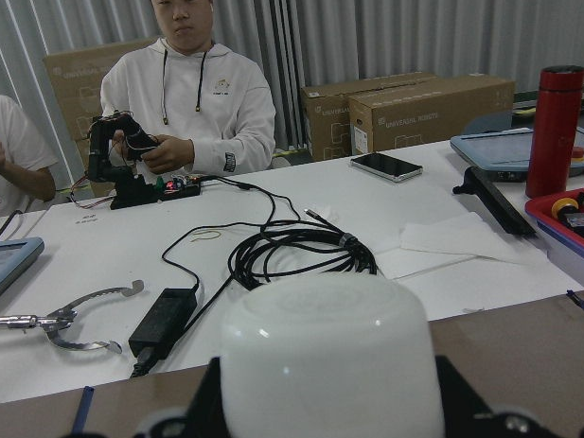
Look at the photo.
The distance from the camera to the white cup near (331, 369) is 10 centimeters.
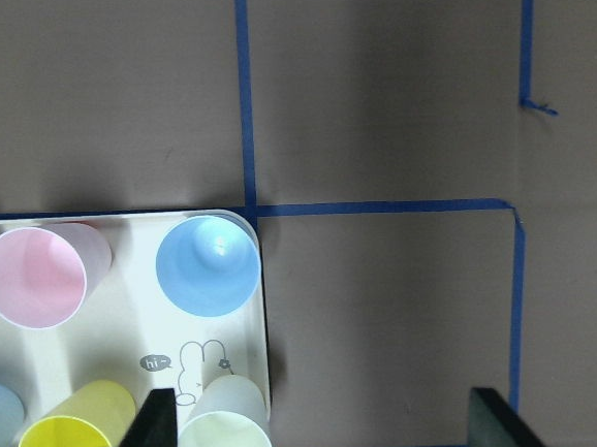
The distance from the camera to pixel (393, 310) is 44 centimeters.
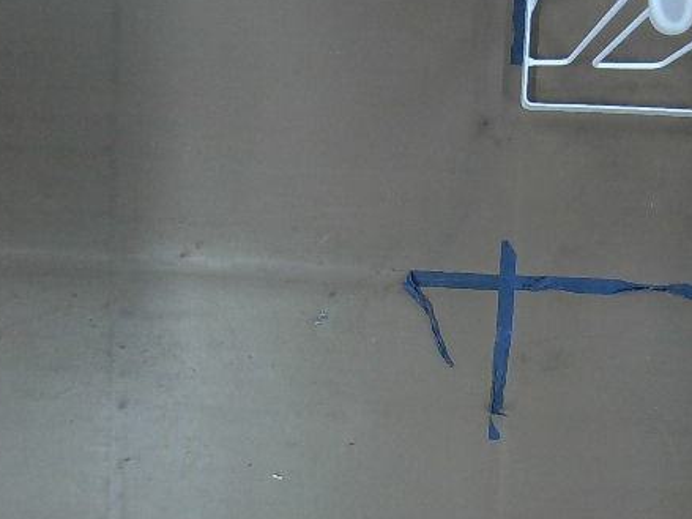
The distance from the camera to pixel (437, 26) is 46 centimeters.
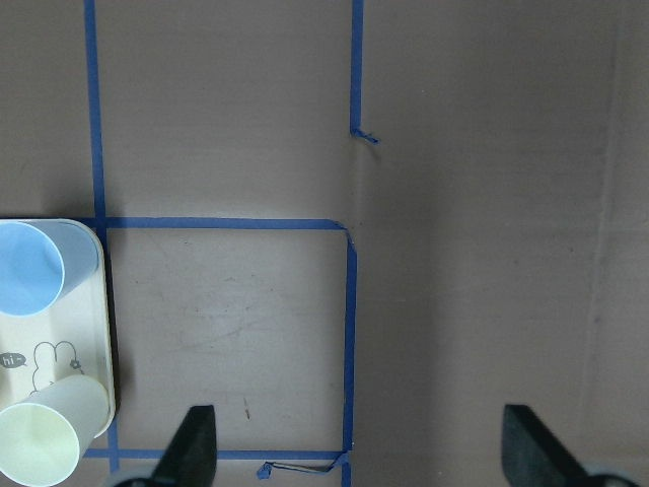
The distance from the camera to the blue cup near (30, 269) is 43 centimeters.
